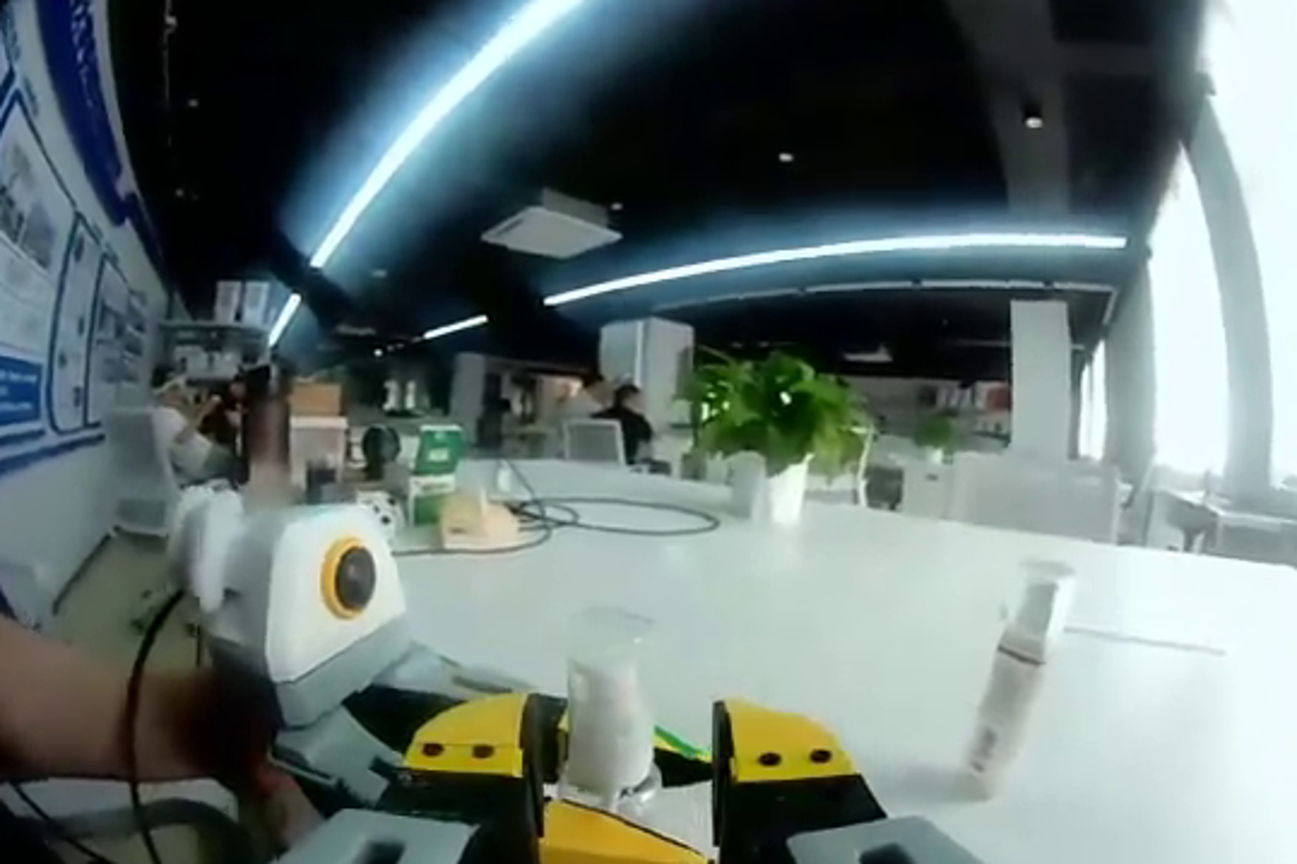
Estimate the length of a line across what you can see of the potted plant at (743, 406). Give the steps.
True span ≈ 27.2 cm
Edges: (698, 367), (809, 464)
Span in pixels = √((809 - 698)² + (464 - 367)²) = 147 px
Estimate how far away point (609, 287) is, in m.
4.770
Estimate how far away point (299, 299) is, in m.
4.389
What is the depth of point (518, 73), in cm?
210.2
